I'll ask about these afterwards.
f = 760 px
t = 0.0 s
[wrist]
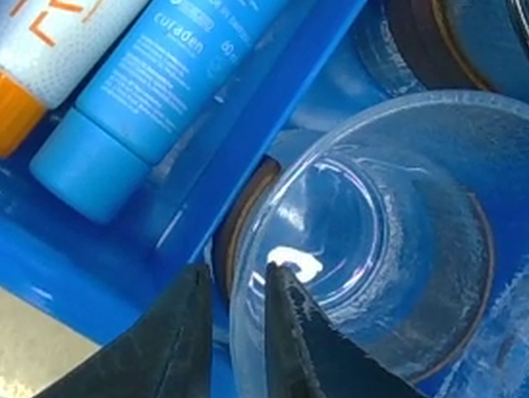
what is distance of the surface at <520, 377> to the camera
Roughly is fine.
182 mm or so.
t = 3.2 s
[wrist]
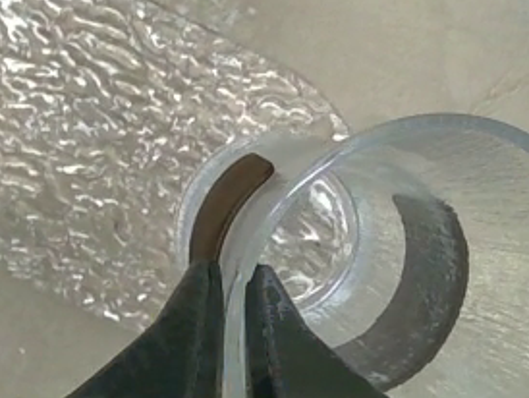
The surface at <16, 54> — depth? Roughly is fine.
287 mm, roughly.
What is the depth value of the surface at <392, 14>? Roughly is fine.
I'd estimate 305 mm.
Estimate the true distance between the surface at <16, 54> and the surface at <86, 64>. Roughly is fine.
Looks like 27 mm.
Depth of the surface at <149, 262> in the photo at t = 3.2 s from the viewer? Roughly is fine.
293 mm or so.
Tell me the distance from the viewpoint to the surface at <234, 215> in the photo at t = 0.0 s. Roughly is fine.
About 189 mm.
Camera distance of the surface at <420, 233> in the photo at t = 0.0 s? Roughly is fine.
Roughly 196 mm from the viewpoint.
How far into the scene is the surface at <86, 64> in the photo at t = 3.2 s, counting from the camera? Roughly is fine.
It's 290 mm away.
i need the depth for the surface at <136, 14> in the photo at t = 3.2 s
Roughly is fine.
I'd say 292 mm.
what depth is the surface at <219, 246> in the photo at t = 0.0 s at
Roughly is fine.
Looks like 193 mm.
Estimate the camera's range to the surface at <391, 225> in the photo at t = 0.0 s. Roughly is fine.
Depth: 198 mm.
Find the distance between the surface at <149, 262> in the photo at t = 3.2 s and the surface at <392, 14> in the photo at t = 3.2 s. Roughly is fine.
Close to 137 mm.
